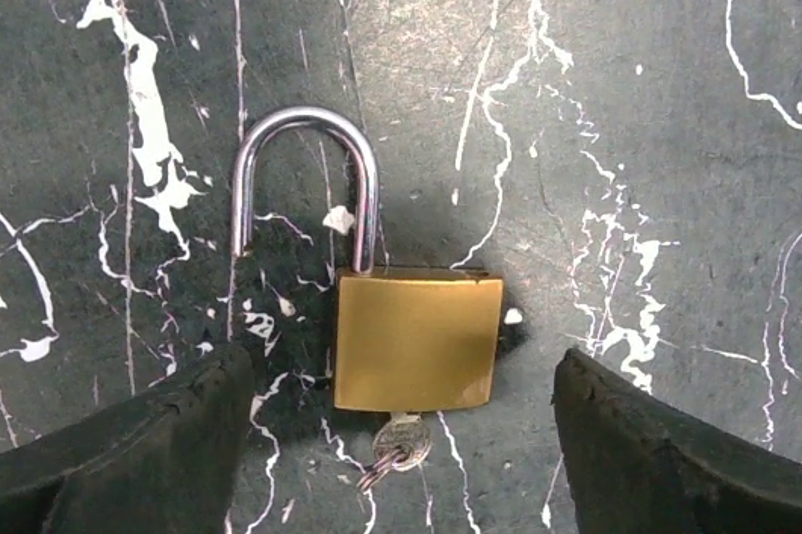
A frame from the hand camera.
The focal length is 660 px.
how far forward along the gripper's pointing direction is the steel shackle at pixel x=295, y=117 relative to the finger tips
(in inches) 1.2 inches.
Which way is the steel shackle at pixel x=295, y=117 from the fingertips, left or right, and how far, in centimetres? Left: 2.1 centimetres.
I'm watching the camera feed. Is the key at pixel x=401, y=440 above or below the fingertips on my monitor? Below.
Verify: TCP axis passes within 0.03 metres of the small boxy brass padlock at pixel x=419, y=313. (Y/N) Y.
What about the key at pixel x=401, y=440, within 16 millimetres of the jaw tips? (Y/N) N.
